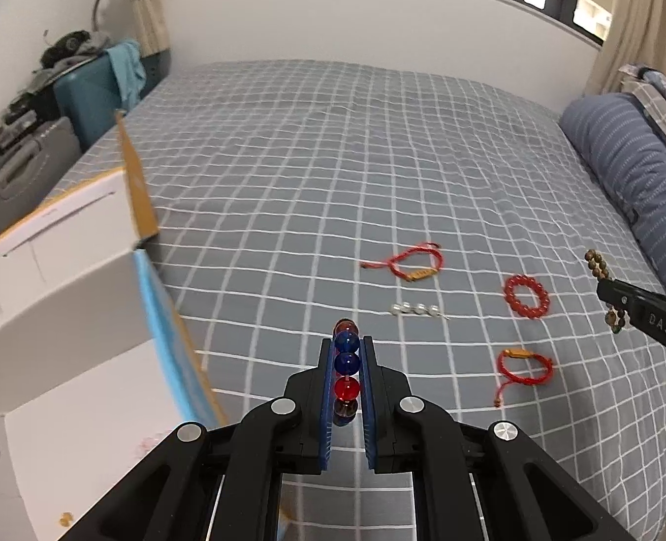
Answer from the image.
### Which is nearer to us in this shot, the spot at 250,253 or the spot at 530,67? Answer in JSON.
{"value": "spot at 250,253"}

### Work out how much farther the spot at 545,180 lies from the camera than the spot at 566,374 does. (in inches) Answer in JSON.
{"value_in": 12.4}

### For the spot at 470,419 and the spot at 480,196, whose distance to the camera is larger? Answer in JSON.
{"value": "spot at 480,196"}

